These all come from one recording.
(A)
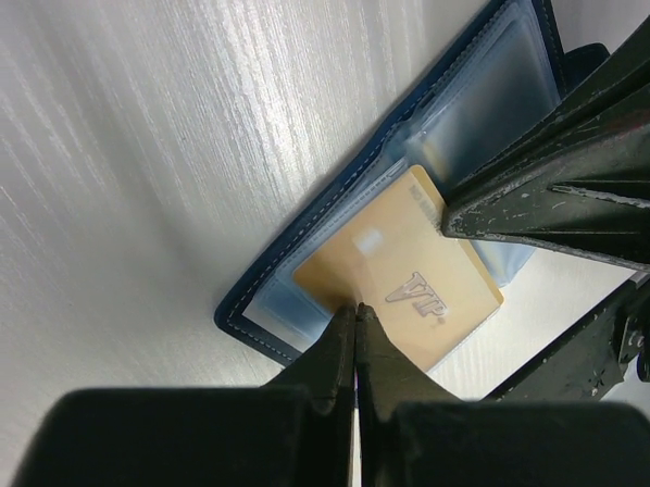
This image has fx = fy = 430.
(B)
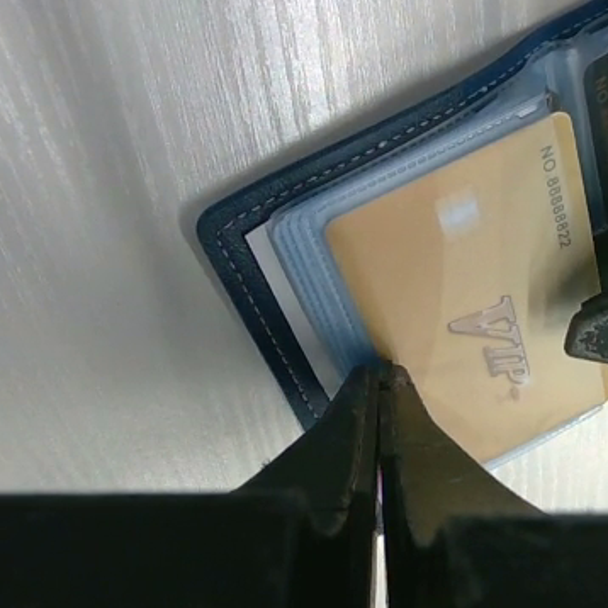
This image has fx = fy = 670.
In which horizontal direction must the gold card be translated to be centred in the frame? Left
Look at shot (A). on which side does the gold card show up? Right
